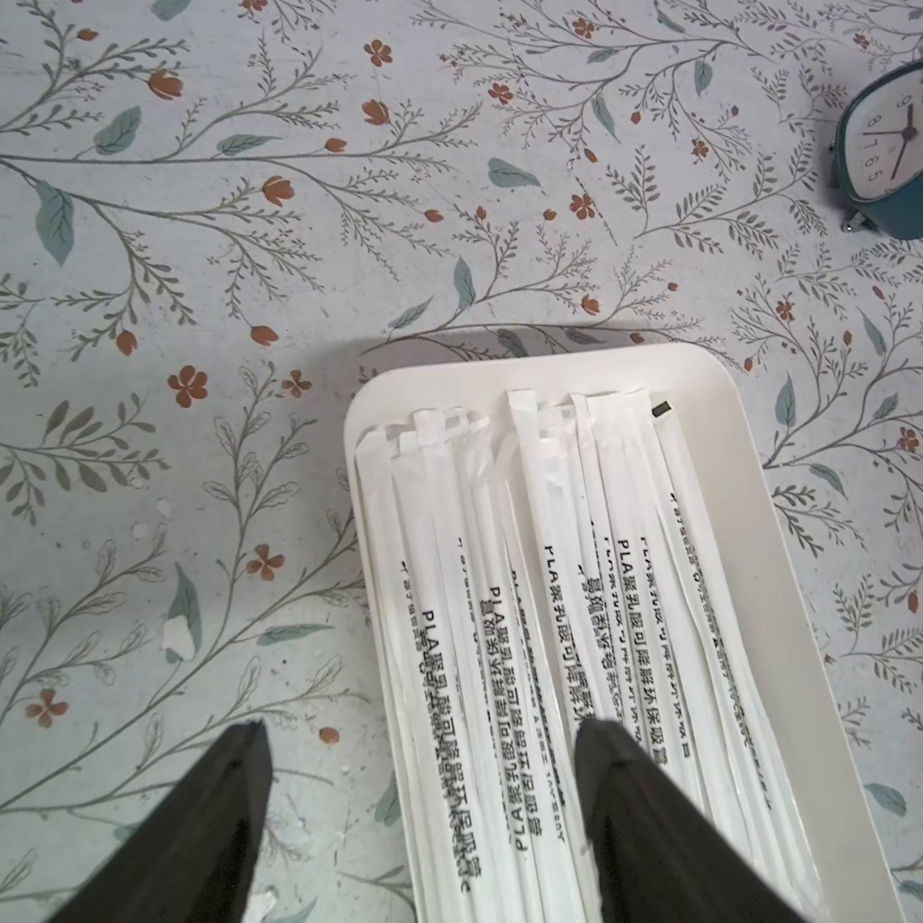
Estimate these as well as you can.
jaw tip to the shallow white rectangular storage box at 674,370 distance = 206 millimetres
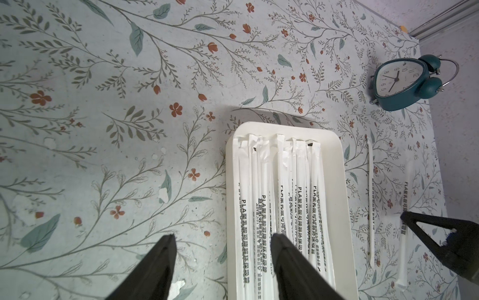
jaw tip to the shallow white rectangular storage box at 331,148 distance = 235 millimetres
